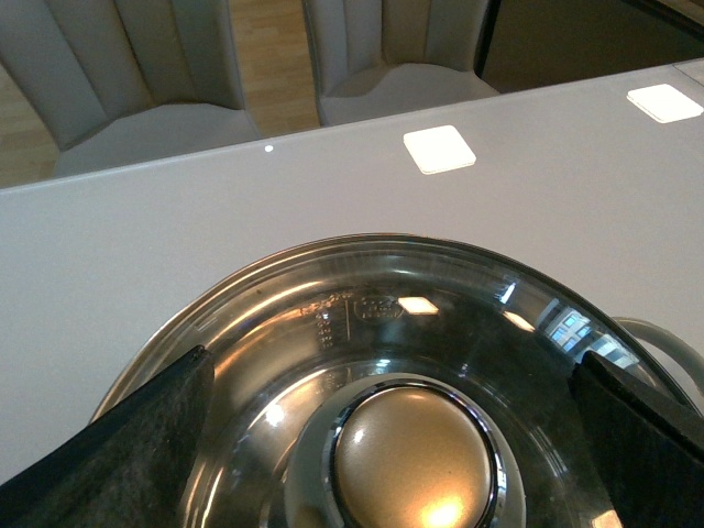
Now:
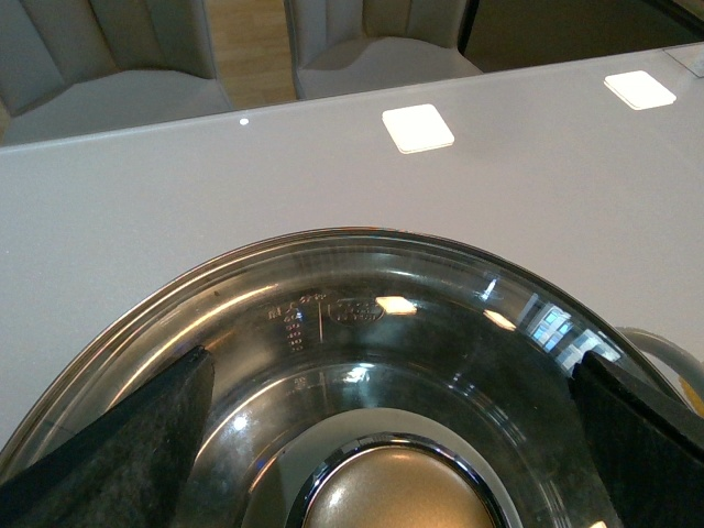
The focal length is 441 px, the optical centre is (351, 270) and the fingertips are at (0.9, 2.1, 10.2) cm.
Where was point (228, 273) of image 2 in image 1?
[258, 279]
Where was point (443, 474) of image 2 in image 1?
[454, 415]
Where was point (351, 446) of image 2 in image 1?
[370, 390]
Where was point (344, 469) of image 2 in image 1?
[366, 406]
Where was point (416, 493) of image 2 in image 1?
[430, 433]
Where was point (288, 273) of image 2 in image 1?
[315, 276]
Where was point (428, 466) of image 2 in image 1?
[441, 407]
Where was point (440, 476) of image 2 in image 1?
[451, 417]
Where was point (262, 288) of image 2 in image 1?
[290, 291]
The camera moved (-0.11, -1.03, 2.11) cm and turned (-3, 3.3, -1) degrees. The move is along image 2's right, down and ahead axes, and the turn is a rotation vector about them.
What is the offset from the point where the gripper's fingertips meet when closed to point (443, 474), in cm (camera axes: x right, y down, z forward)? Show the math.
Same point in image 1: (454, 415)
Lens distortion: small
With the camera's turn undone = (454, 415) rotated by (3, -3.3, 1) degrees = (424, 390)
Parallax in y = 390 - 474 = -84 px
Pixels from centre = 390 - 270 = 120 px
Depth = (focal length · move down - pixels from centre · move ahead) / parallax = (441 · (-1.03) - 120 · 2.11) / (-84) = (-454.23 - 253.2) / (-84) = -707.43 / (-84) = 8.4 cm
Right of the camera = (x - centre x) · depth / focal length = (443 - 351) · 8.4 / 441 = 1.8 cm
Down from the camera = (y - centre y) · depth / focal length = (474 - 270) · 8.4 / 441 = 3.9 cm
Offset = (right, down, depth) - fingertips = (1.8, 3.9, 8.4) - (0.9, 2.1, 10.2) = (0.9, 1.8, -1.8) cm
Between the fingers? yes
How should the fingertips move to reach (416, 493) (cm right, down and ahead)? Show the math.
Same point in image 1: (430, 433)
Lens distortion: small
With the camera's turn undone = (430, 433) rotated by (3, -3.3, 1) degrees = (400, 407)
Parallax in y = 407 - 493 = -86 px
Pixels from centre = 407 - 270 = 137 px
Depth = (focal length · move down - pixels from centre · move ahead) / parallax = (441 · (-1.03) - 137 · 2.11) / (-86) = (-454.23 - 289.07) / (-86) = -743.3 / (-86) = 8.6 cm
Right of the camera = (x - centre x) · depth / focal length = (416 - 351) · 8.6 / 441 = 1.3 cm
Down from the camera = (y - centre y) · depth / focal length = (493 - 270) · 8.6 / 441 = 4.3 cm
Offset = (right, down, depth) - fingertips = (1.3, 4.3, 8.6) - (0.9, 2.1, 10.2) = (0.4, 2.2, -1.6) cm
Between the fingers? maybe
